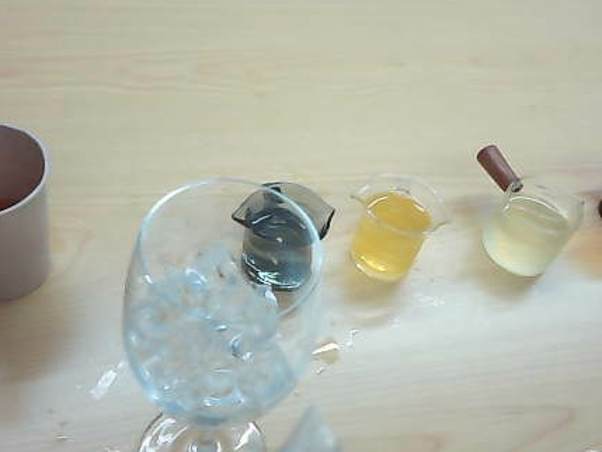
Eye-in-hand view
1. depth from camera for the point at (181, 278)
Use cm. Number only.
23.2
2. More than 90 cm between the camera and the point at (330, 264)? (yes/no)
No.
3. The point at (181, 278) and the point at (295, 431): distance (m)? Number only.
0.196
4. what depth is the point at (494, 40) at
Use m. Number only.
0.730
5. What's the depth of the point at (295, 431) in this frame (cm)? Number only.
39.1
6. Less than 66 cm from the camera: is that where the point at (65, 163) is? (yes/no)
Yes.
